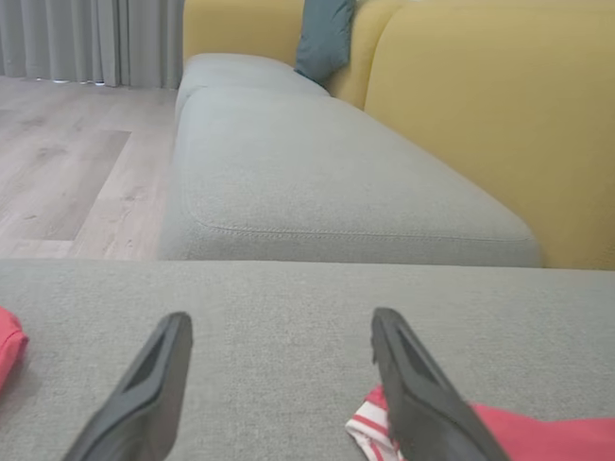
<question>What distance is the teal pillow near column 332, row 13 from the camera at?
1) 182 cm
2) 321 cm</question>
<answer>1) 182 cm</answer>
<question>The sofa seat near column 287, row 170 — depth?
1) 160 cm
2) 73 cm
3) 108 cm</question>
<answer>2) 73 cm</answer>
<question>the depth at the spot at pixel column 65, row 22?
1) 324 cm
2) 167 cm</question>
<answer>1) 324 cm</answer>
